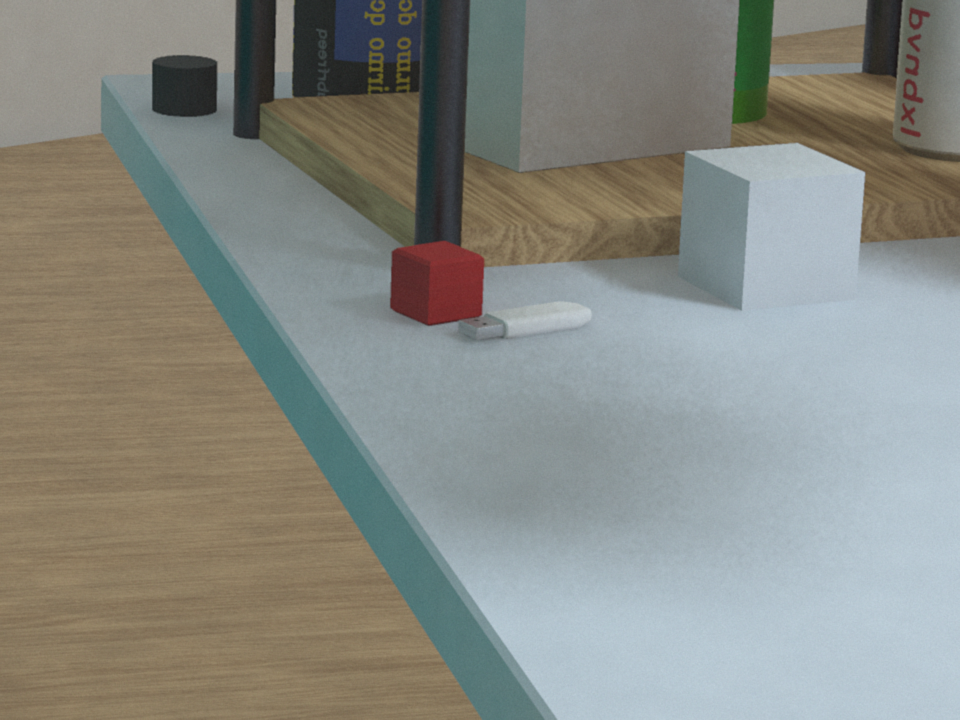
Query: How far from the camera would you say the cap at 184,85 is? Reply in plain English.
Result: The camera is 1.54 meters from the cap at 184,85.
Query: How far from the camera would you say the plug at 526,321 is? Reply in plain English.
Result: The camera is 1.22 meters from the plug at 526,321.
Query: How far from the camera would you say the surface at 919,378 is? Reply in plain English.
Result: The camera is 1.19 meters from the surface at 919,378.
